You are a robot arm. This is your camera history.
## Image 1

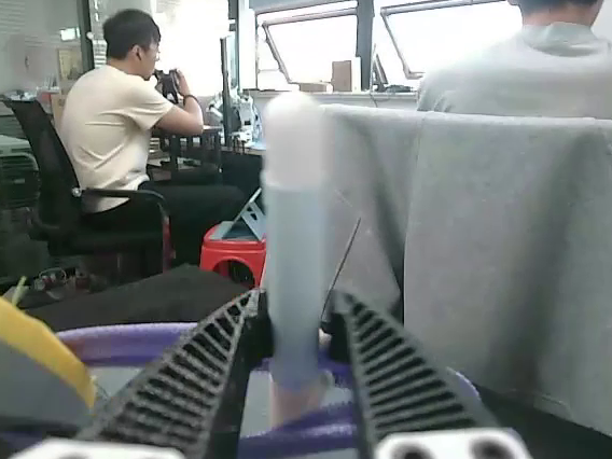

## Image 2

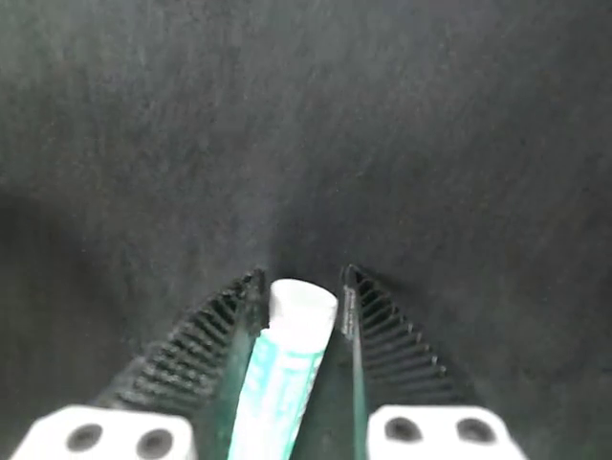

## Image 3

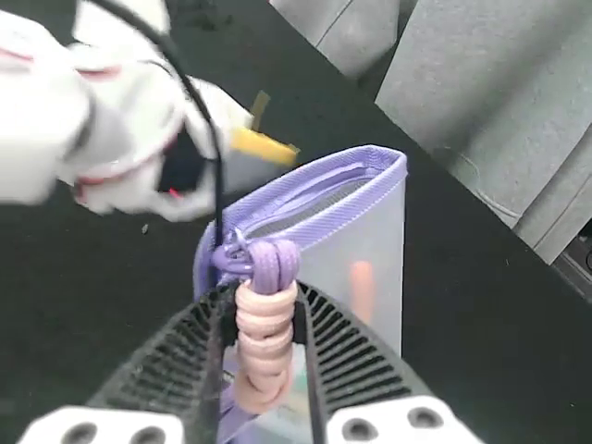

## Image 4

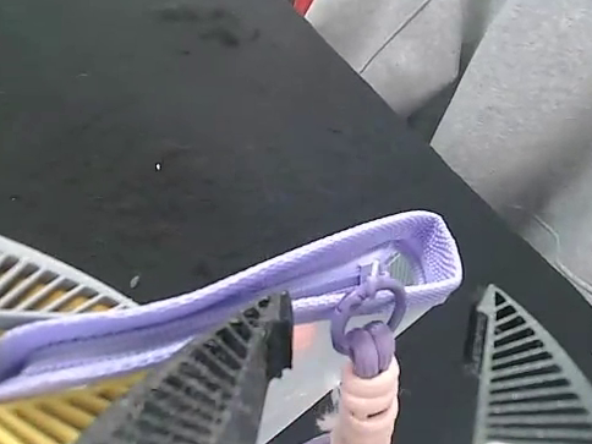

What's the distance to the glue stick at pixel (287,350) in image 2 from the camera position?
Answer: Seen from the camera, the glue stick at pixel (287,350) in image 2 lies at a depth of 0.12 m.
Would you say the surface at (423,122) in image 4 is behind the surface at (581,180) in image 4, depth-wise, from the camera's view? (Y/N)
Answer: Y
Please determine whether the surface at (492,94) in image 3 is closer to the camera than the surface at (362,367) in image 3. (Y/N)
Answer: N
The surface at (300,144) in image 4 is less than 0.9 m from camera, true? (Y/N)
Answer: Y
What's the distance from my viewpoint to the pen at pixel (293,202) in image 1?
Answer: The depth of the pen at pixel (293,202) in image 1 is 0.11 m.
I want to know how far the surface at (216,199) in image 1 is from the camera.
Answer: The depth of the surface at (216,199) in image 1 is 2.20 m.
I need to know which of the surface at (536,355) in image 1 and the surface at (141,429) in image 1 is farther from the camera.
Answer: Seen from the camera, of the surface at (536,355) in image 1 and the surface at (141,429) in image 1 the further one is the surface at (536,355) in image 1.
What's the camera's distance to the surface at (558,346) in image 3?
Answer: The distance from the camera to the surface at (558,346) in image 3 is 0.37 m.
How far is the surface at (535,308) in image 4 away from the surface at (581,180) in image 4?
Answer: The 3D distance between the surface at (535,308) in image 4 and the surface at (581,180) in image 4 comes to 0.24 m.
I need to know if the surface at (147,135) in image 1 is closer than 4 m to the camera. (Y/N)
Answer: Y
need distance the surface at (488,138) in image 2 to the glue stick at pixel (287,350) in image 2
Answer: The distance of the surface at (488,138) in image 2 from the glue stick at pixel (287,350) in image 2 is about 0.08 m.
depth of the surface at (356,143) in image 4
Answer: Relative to the camera, the surface at (356,143) in image 4 sits at a depth of 0.50 m.
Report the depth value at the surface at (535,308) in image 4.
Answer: The scene depth at the surface at (535,308) in image 4 is 0.43 m.
